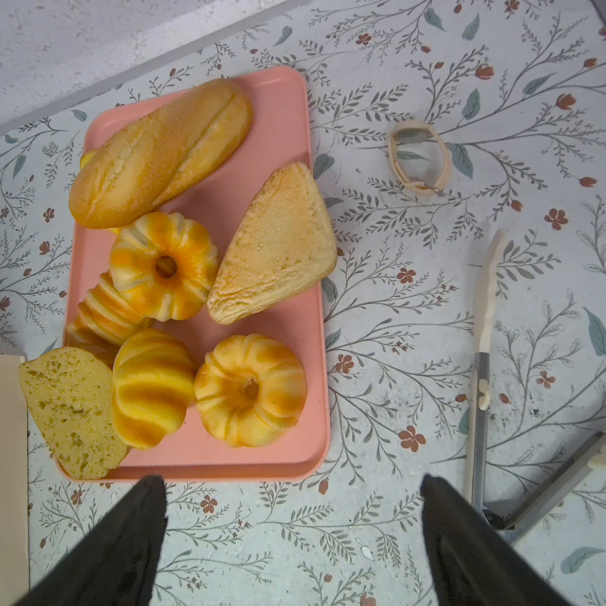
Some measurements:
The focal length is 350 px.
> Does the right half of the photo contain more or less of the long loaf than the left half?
less
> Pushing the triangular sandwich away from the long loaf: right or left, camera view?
right
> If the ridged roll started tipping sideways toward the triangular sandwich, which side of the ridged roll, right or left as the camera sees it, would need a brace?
right
